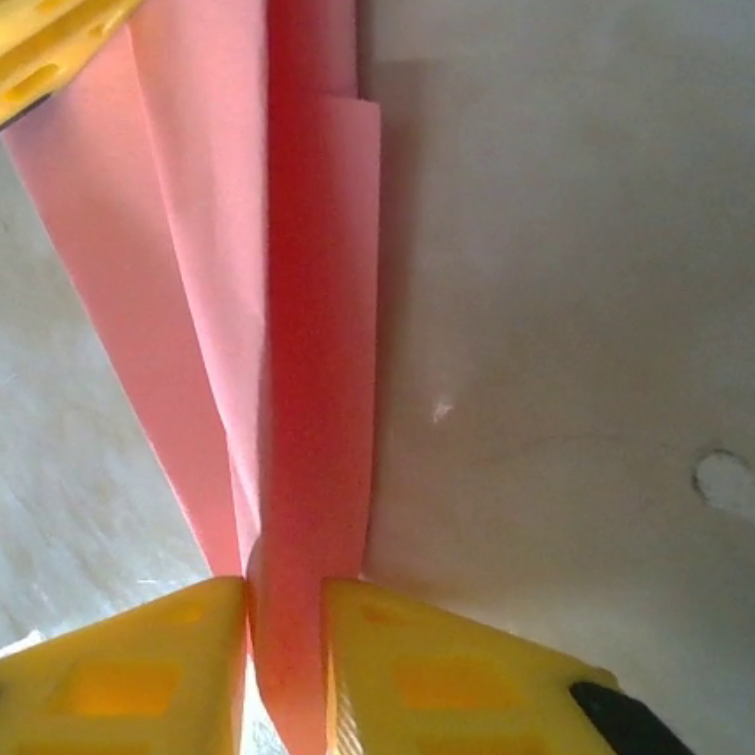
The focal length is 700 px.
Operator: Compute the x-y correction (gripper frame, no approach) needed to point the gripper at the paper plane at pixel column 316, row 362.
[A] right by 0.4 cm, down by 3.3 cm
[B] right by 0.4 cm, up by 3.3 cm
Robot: [B] right by 0.4 cm, up by 3.3 cm
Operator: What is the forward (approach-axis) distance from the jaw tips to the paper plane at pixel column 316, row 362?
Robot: 0.8 cm
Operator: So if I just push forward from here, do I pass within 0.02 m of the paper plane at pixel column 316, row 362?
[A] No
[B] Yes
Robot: [A] No
